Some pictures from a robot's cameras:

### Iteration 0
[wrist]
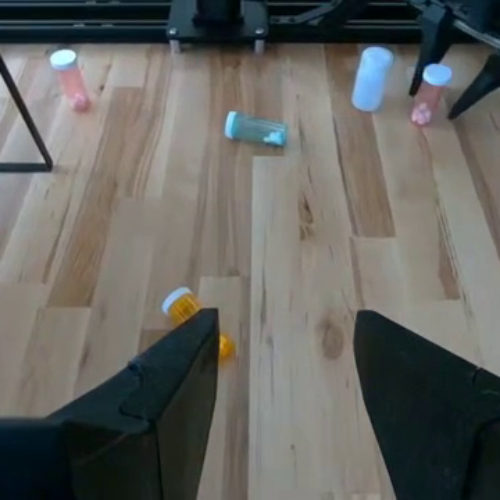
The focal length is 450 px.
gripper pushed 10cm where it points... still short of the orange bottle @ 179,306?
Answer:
Yes
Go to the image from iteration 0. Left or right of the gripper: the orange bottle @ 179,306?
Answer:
Left for the orange bottle @ 179,306.

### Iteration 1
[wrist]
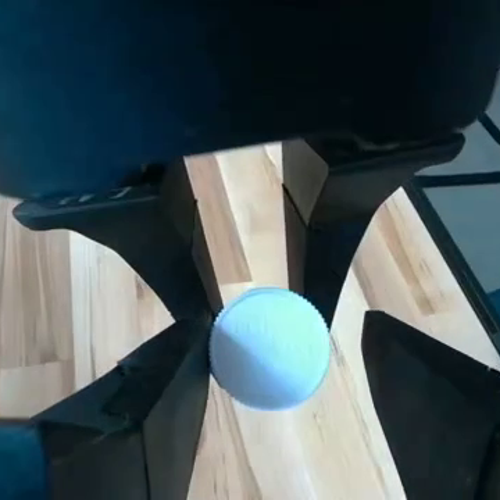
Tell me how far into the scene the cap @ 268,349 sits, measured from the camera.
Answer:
Close to 9.6cm.

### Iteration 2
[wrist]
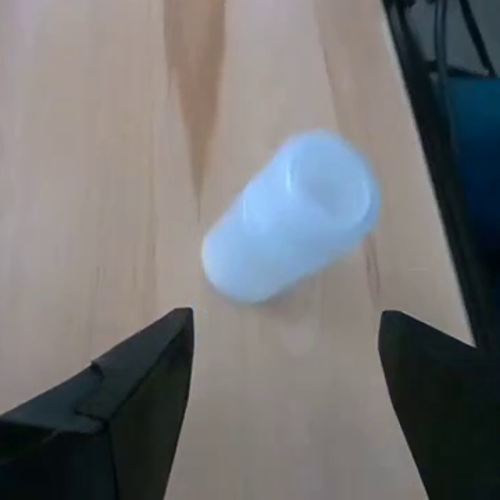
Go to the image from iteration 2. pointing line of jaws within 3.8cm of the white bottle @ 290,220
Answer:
Yes
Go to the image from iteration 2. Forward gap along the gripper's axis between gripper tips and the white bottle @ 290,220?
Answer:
Close to 1.4cm.
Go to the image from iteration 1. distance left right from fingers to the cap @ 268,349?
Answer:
0.7cm left, approximately.
